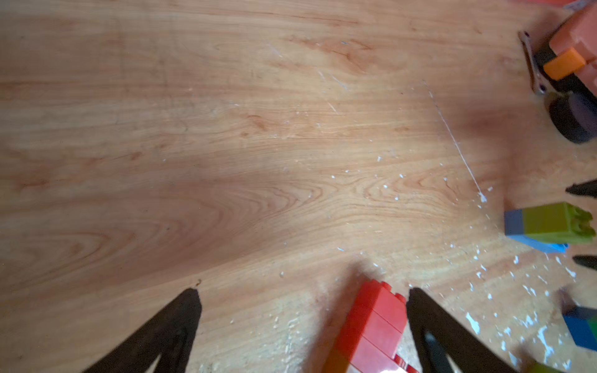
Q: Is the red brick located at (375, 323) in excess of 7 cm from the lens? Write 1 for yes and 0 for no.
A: 1
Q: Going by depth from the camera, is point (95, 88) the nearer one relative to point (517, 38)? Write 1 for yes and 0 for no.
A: 1
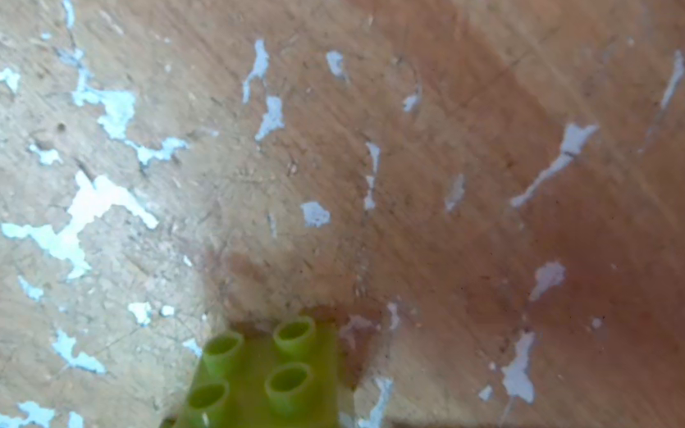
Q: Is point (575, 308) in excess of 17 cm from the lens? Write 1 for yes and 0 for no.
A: 0
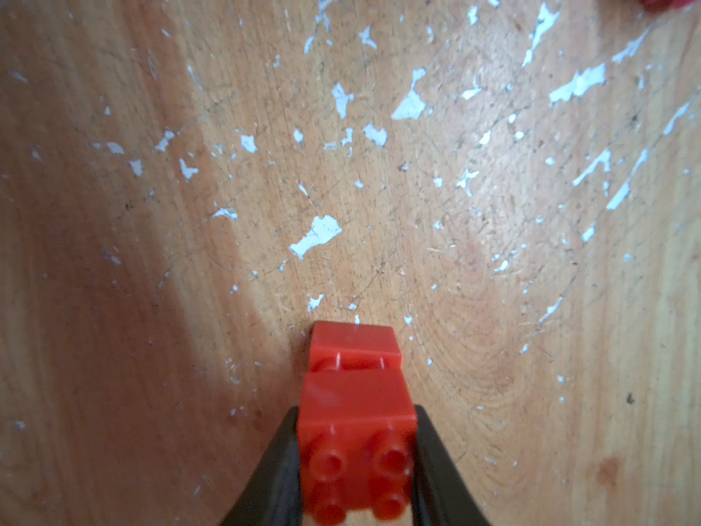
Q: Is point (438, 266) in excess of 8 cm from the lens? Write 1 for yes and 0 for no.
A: 1
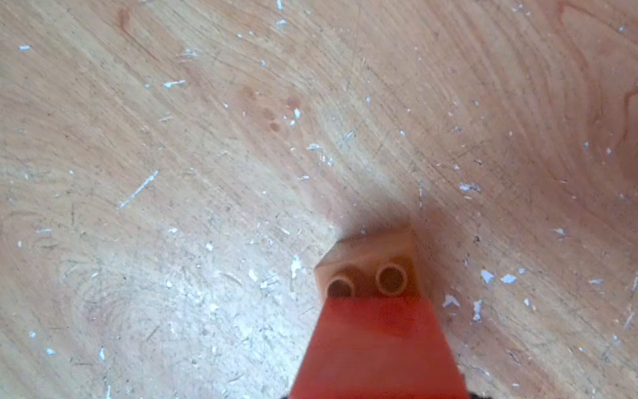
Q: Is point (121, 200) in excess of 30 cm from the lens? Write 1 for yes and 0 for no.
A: 0
